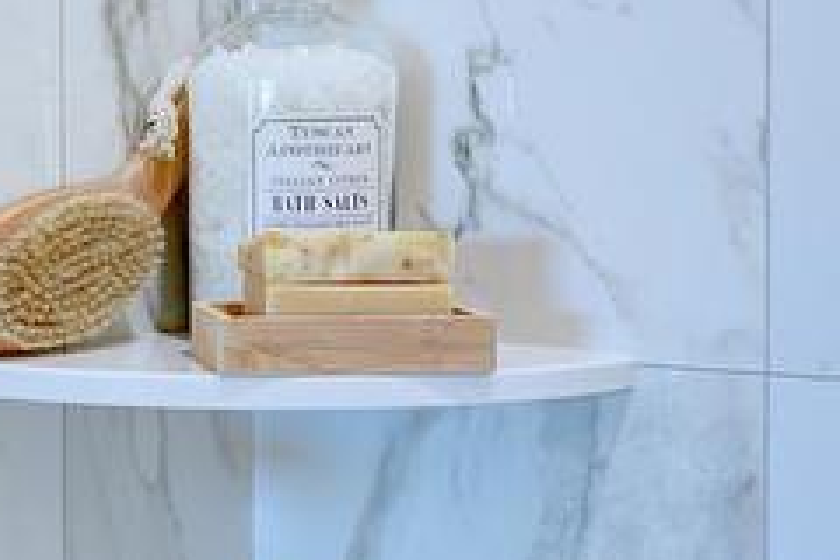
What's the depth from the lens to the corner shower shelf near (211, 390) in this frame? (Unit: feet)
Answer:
3.8
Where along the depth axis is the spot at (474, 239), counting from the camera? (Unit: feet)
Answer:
4.3
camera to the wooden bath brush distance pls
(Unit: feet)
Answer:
4.0
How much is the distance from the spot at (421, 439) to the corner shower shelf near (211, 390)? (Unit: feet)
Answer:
0.6
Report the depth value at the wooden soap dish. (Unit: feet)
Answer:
3.8
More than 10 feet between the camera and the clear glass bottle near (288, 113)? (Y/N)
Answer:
N
